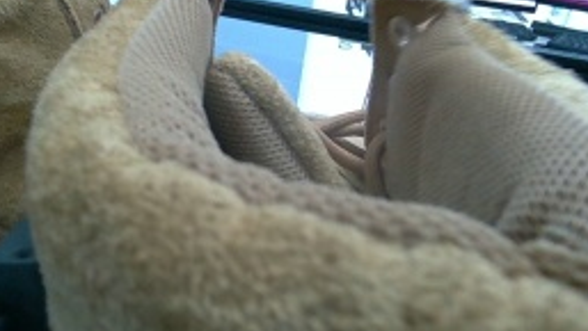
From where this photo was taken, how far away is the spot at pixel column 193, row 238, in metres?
Its depth is about 0.053 metres.
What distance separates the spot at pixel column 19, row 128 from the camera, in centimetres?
Around 11.3 centimetres.
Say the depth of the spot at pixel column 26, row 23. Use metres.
It's roughly 0.107 metres from the lens.
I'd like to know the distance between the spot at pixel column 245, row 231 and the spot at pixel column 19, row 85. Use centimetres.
roughly 8.3 centimetres
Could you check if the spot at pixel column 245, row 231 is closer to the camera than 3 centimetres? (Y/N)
N
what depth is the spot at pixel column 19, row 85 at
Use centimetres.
Maybe 10.9 centimetres.
